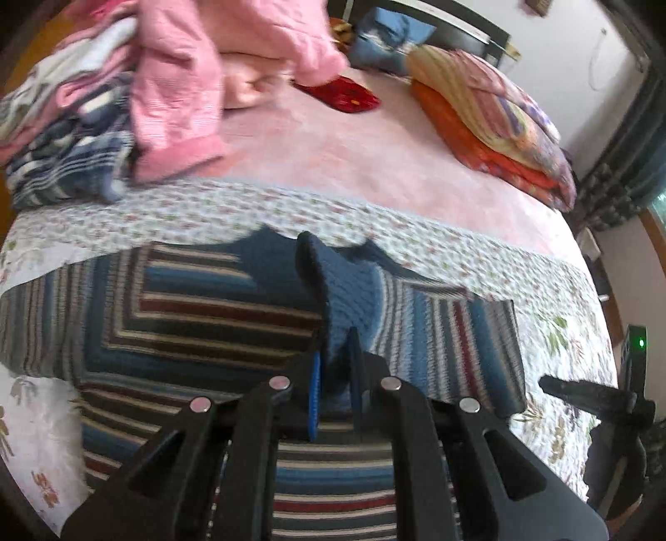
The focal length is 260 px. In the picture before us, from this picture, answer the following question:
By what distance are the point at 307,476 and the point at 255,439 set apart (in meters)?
0.19

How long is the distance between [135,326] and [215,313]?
9.7 centimetres

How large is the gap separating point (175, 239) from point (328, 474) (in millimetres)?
308

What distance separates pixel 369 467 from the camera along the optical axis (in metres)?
0.20

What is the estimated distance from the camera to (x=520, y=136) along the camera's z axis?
0.41 m

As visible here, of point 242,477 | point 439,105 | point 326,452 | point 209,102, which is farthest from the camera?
point 439,105

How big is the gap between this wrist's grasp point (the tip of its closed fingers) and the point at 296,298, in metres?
0.14

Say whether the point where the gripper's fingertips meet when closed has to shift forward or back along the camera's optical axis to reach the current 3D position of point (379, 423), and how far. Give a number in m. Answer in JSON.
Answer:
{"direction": "back", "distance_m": 0.062}

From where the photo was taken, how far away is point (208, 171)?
0.34m

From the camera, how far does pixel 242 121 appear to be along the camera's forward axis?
42.9 cm

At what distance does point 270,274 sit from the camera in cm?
27.5

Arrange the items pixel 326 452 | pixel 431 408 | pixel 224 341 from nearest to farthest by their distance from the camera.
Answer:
pixel 431 408 → pixel 326 452 → pixel 224 341

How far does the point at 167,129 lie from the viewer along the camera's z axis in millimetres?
282

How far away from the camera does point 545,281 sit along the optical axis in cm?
39.7

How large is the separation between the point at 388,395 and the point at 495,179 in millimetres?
702

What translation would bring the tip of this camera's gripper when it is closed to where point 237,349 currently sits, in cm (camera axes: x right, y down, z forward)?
(-9.5, 3.7, 10.0)

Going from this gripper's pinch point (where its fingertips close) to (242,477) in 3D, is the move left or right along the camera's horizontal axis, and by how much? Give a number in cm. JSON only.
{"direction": "left", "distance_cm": 2.0}

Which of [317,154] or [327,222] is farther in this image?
[317,154]

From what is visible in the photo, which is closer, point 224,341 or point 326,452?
point 326,452

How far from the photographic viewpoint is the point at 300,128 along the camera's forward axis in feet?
1.49

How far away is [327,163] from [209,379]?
0.37 metres

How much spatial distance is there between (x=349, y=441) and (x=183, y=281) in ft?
0.78

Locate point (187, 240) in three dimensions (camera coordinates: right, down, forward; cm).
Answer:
(-17.9, -4.3, 27.4)

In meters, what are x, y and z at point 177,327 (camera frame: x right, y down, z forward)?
(-0.160, 0.052, 0.222)

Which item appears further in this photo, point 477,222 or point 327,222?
point 477,222

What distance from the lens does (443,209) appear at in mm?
424

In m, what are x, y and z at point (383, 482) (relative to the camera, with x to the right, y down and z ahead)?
(0.047, 0.203, 0.188)
